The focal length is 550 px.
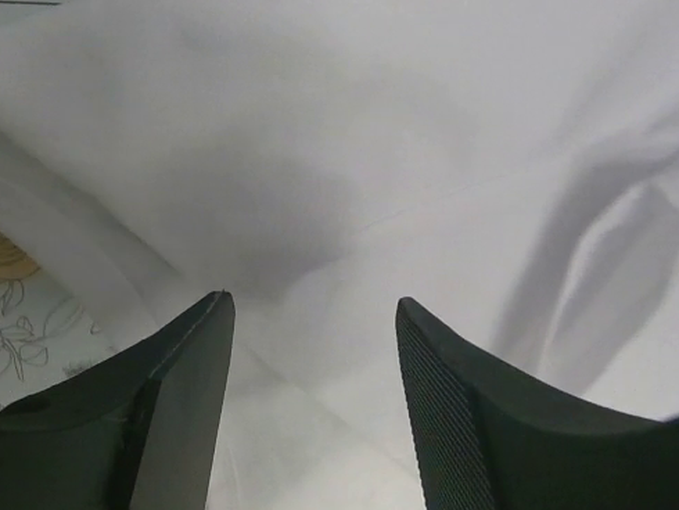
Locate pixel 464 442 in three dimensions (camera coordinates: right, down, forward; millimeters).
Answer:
(18, 27, 78)

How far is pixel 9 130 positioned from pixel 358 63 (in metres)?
0.094

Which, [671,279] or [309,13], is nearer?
[309,13]

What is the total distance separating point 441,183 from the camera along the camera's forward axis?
177 mm

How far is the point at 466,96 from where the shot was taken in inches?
6.45

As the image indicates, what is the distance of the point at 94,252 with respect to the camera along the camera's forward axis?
0.529 ft

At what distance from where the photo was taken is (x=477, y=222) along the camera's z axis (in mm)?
187

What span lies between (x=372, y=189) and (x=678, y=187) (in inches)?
4.53

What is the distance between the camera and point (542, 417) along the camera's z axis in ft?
0.231

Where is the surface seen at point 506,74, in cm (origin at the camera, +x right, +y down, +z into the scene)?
(5.0, -5.4, 16.3)

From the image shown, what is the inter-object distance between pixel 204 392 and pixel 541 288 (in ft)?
0.465

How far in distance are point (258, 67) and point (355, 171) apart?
0.140 ft

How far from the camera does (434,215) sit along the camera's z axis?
18.2 cm

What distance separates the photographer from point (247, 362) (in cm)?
19.4

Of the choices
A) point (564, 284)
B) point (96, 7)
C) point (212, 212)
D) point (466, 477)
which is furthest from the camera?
point (564, 284)

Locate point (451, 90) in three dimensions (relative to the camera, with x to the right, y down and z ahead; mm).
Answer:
(33, -49, 162)

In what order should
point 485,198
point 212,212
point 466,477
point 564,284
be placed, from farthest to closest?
point 564,284 → point 485,198 → point 212,212 → point 466,477

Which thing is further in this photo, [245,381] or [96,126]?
[245,381]

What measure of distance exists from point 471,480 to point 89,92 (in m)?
0.122

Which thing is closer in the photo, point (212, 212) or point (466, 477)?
point (466, 477)

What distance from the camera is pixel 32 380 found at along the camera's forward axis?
0.589ft

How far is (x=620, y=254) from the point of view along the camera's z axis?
0.207m

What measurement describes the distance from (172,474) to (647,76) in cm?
17.8
